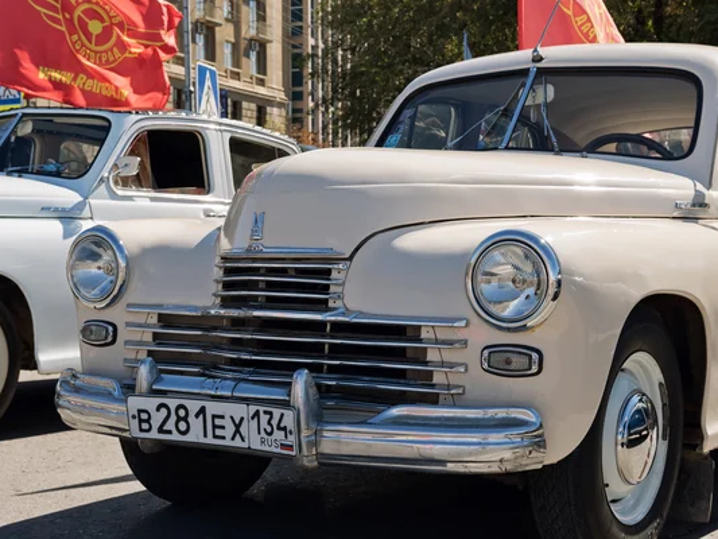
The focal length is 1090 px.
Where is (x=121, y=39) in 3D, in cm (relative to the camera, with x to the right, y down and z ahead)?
(-198, -191, 914)

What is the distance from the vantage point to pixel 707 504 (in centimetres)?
389

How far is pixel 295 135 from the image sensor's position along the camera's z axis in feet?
147

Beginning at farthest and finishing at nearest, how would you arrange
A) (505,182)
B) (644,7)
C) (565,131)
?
(644,7)
(565,131)
(505,182)

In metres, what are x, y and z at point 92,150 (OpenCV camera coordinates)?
(-1.65, -0.74, 6.79)

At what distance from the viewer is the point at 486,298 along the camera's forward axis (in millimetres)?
3126

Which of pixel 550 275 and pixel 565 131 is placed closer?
pixel 550 275

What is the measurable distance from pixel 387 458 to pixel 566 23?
7195mm

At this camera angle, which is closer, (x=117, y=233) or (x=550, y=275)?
(x=550, y=275)

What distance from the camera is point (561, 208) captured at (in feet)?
12.1

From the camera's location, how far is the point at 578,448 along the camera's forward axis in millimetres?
3222

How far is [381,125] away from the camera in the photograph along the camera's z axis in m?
5.41

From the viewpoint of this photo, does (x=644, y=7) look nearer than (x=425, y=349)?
No

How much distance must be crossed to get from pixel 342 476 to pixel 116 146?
288 cm

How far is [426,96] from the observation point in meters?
5.31

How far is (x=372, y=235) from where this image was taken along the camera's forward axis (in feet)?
11.3

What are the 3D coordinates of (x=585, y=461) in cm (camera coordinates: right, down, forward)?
(67, 57, 322)

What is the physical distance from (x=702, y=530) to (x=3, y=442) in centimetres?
364

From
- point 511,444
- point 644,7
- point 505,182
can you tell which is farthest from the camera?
point 644,7

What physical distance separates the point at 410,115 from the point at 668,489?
2.37 meters

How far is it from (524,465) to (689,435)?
112 cm

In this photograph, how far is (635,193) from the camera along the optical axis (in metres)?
3.91

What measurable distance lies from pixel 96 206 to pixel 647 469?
4.03 meters
